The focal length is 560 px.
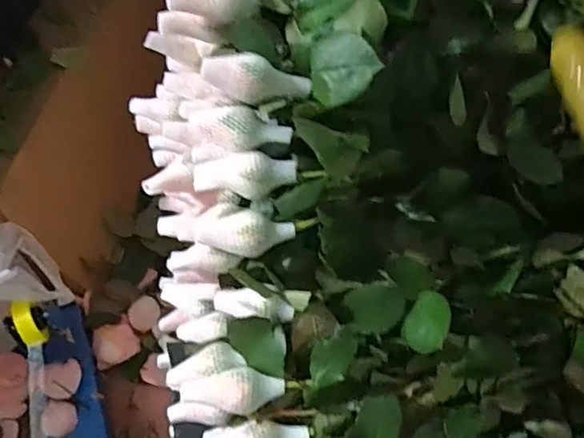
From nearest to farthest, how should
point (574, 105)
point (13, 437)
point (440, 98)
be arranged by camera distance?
point (574, 105) < point (440, 98) < point (13, 437)

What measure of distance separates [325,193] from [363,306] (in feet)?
0.344

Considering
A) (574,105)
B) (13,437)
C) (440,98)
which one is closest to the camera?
(574,105)

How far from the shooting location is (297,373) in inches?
18.21

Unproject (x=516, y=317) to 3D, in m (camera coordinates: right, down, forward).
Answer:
(0.180, 0.079, 0.451)

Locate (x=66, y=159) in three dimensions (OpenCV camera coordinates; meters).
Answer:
(-0.267, -0.070, 0.664)

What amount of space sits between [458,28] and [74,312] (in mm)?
515

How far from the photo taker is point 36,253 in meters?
0.619

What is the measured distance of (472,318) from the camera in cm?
45.6

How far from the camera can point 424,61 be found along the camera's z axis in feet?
1.415

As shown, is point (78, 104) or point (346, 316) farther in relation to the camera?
point (78, 104)

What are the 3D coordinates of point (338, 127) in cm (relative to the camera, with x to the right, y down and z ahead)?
(3.4, -6.9, 42.2)

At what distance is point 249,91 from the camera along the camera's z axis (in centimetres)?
42.5

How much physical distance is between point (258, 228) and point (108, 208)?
355 mm

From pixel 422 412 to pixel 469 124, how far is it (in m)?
0.240

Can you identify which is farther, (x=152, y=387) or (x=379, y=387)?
(x=152, y=387)

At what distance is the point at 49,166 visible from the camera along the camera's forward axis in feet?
2.095

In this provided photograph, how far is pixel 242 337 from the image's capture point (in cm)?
47.7

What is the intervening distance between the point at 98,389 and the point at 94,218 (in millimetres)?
218

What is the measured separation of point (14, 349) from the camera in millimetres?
666

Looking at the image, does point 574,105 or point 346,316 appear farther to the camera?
point 346,316

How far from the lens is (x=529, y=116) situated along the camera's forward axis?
46.0cm

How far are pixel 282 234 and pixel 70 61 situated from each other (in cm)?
38.7
